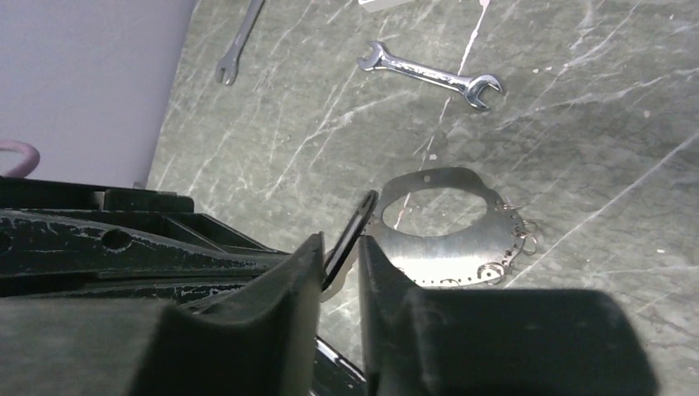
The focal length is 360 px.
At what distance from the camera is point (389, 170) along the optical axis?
0.40 metres

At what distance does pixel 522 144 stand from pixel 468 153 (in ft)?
0.16

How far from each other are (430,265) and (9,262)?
0.32m

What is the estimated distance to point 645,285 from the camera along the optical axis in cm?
27.7

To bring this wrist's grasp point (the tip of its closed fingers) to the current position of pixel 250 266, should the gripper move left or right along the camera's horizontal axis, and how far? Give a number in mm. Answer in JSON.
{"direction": "left", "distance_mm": 39}

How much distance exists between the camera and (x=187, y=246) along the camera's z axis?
148mm

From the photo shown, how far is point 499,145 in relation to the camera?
0.34 m

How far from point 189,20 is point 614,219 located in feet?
2.31

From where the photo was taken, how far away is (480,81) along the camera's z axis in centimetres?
34.6

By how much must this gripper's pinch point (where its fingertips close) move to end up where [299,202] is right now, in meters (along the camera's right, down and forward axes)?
(-0.068, -0.011, 0.319)

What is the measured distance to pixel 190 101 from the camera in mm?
607

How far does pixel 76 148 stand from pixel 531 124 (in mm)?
671

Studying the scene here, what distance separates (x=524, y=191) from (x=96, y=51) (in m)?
0.64

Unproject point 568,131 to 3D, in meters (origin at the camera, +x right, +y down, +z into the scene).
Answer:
(0.185, -0.056, 0.309)

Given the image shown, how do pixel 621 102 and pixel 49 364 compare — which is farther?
pixel 621 102

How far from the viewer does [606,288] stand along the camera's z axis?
0.950 feet

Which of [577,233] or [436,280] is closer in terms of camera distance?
[577,233]

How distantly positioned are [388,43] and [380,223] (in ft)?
0.67

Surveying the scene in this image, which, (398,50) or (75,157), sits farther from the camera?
(75,157)

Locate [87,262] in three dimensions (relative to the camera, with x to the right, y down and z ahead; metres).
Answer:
(-0.097, 0.024, 0.128)

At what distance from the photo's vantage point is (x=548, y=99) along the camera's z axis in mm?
318

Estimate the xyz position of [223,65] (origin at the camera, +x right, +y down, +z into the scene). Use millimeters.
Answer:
(-206, -204, 554)

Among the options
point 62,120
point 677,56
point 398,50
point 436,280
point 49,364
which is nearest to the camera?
point 49,364

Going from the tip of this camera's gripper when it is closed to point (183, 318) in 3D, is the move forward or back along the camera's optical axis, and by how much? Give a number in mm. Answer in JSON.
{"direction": "back", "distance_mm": 115}

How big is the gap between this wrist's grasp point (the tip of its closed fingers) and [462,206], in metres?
0.23

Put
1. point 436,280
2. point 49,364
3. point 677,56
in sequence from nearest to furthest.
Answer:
point 49,364 → point 677,56 → point 436,280

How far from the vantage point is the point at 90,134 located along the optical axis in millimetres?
590
